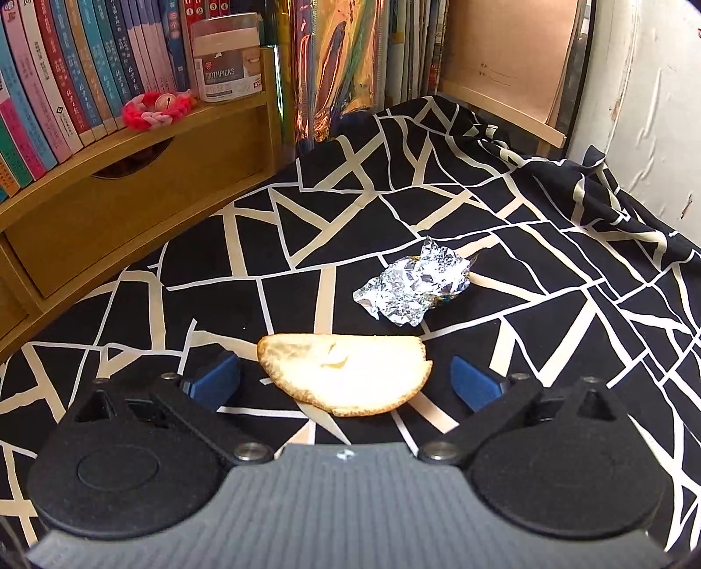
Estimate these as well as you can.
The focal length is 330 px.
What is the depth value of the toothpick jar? About 17.7 centimeters.
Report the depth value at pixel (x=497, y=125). About 29.8 centimeters.
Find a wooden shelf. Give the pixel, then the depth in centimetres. (x=131, y=205), 19.4 centimeters
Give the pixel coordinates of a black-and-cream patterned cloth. (x=547, y=350)
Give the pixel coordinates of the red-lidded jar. No red-lidded jar in view, so I can't say.
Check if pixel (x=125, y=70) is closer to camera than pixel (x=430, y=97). Yes.
